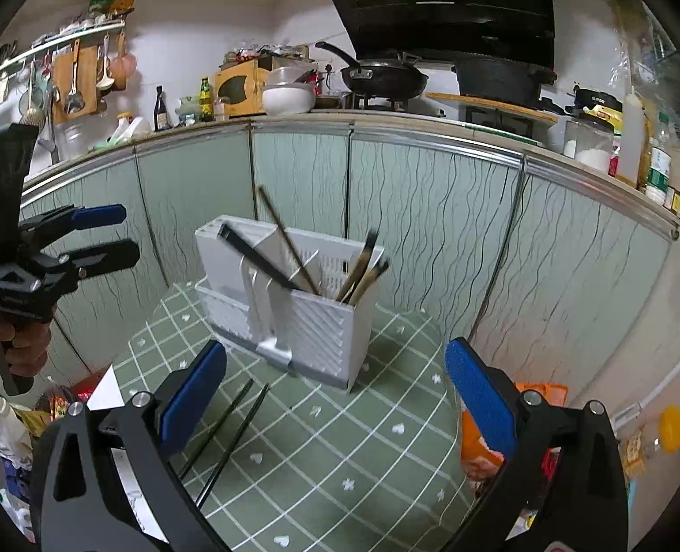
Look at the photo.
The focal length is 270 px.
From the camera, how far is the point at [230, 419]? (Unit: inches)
Close to 11.7 in.
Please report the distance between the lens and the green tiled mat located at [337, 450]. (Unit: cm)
It's about 27.6 cm away.
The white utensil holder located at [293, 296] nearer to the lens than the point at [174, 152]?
Yes
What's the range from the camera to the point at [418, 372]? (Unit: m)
It's about 0.377 m away.
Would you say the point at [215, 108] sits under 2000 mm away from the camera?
Yes
